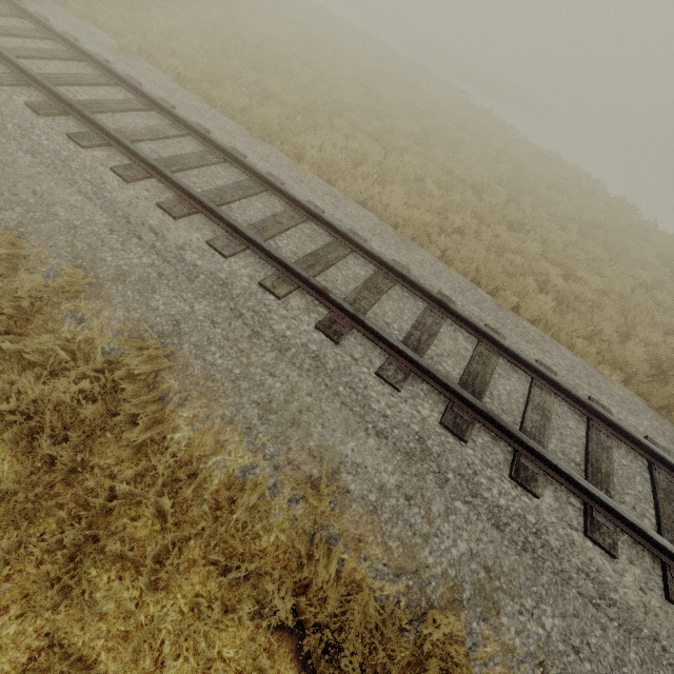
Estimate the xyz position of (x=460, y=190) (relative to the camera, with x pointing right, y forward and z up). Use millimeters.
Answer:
(4019, 10945, 4771)

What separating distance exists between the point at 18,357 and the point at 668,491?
27.2 ft

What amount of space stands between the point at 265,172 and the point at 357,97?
33.1 ft

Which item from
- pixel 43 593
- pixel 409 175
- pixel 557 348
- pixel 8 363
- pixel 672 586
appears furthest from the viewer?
pixel 409 175

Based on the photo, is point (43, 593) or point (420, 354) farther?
point (420, 354)

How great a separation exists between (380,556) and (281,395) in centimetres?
188

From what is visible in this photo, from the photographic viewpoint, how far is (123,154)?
5.33 m

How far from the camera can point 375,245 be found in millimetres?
6285

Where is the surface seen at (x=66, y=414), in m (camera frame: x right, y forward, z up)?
(-2.63, 3.29, -0.75)

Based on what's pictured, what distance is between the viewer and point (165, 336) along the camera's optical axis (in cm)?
383

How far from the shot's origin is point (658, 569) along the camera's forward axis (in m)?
3.89

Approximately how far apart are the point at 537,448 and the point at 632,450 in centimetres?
223

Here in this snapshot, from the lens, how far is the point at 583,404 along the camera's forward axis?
5133mm

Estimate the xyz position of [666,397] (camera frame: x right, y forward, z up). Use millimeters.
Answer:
(6168, 6316, -1135)

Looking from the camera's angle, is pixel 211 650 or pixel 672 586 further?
pixel 672 586

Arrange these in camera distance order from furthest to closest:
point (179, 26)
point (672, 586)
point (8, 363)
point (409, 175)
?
point (179, 26), point (409, 175), point (672, 586), point (8, 363)

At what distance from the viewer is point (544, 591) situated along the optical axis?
345 cm

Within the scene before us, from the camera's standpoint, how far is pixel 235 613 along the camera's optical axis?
2820mm

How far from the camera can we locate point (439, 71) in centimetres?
3086

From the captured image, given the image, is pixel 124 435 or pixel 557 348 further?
pixel 557 348

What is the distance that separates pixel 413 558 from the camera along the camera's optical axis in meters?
3.27
